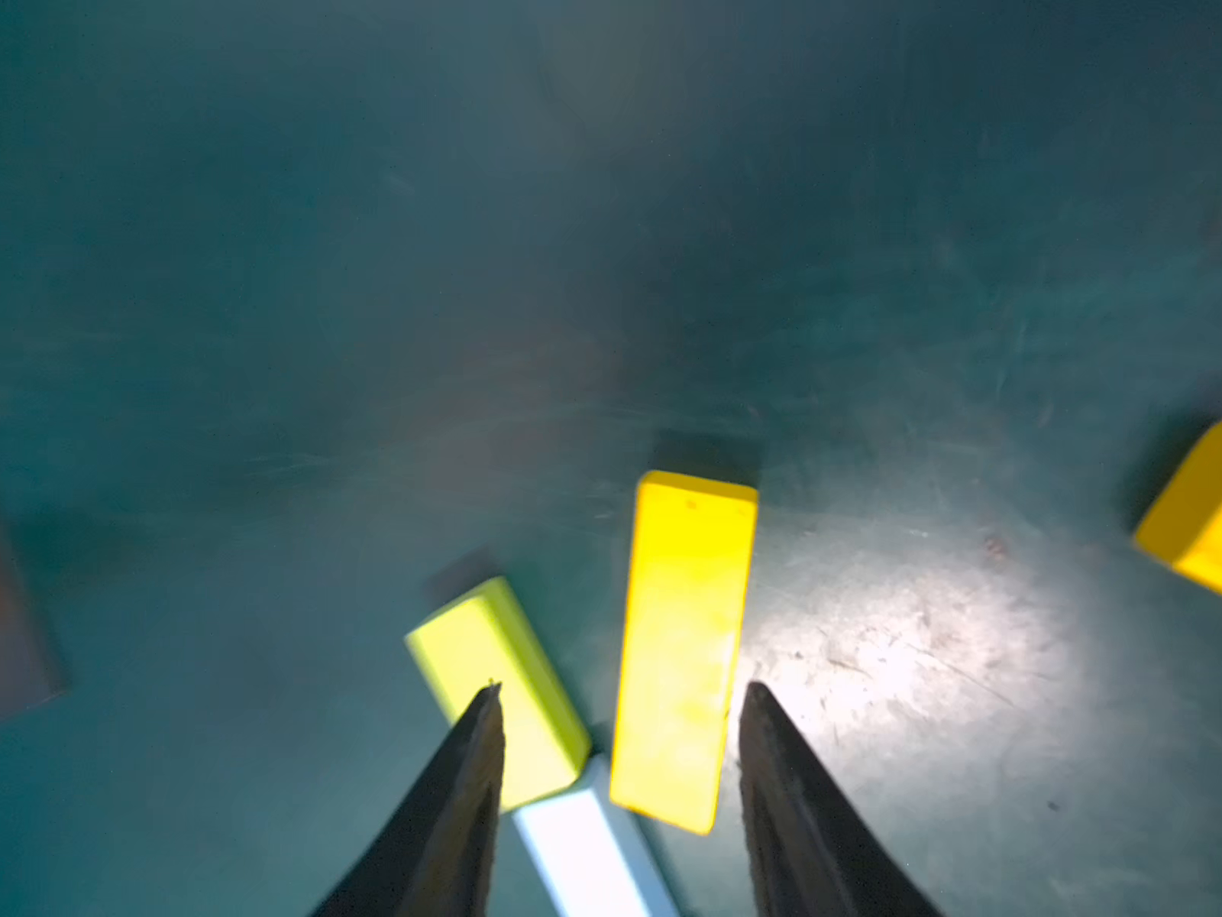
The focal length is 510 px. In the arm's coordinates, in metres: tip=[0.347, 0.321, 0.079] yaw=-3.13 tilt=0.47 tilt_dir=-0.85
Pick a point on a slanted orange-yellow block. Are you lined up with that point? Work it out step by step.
Slanted orange-yellow block: pixel (683, 636)
Where the gripper would land: (664, 626)
Gap right in the image ≈ 0.005 m
Gap up in the image ≈ -0.002 m
Image right, in the arm's axes = (cos(yaw), sin(yaw)) = (cos(-3.13), sin(-3.13)) = (-1.000, -0.012)
Image up, in the arm's axes = (-sin(yaw), cos(yaw)) = (0.012, -1.000)
Move = gap right · image right + gap up · image up = 0.005 · (-1.000, -0.012) + (-0.002) · (0.012, -1.000) = (-0.005, 0.002) m
New position = tip + move = (0.347, 0.321) + (-0.005, 0.002) = (0.342, 0.323) m
Distance to move = √((-0.005)² + 0.002²) = 0.005 m
Lined up (within 0.02 m)? 0.005 < 0.02, so yes
